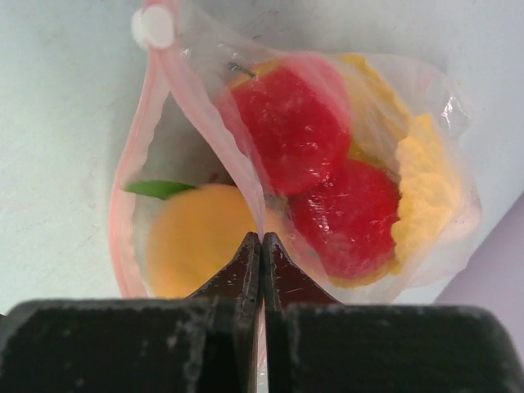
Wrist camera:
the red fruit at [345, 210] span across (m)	0.06
